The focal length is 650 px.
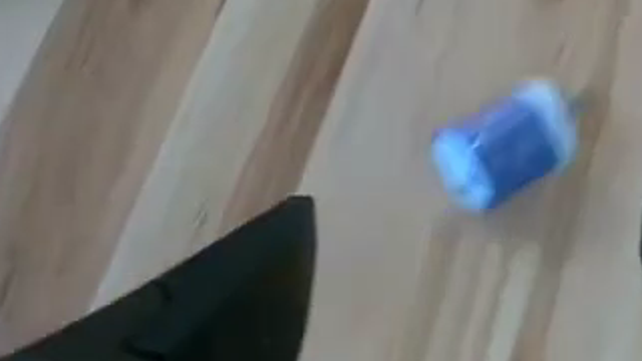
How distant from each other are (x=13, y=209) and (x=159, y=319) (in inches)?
5.91

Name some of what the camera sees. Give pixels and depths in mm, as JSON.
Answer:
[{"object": "small purple plug", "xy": [504, 143], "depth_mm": 197}]

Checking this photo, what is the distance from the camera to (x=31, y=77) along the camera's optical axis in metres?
0.206

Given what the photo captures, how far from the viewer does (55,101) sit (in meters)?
0.206

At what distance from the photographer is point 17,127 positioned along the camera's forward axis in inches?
8.04

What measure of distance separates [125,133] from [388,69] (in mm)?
87

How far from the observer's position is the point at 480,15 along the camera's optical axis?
22.9cm

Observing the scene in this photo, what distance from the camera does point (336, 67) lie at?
22.0 cm

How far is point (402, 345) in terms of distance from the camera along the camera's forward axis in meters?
0.215

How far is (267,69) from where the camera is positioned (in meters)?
0.216

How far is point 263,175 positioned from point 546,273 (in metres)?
0.104

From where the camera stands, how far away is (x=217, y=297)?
7.5 centimetres

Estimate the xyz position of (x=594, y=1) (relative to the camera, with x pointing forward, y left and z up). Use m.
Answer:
(0.237, -0.107, 0.070)

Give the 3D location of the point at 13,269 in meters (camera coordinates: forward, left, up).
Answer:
(0.201, 0.086, -0.025)

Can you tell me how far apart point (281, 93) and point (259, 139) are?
1.7 centimetres
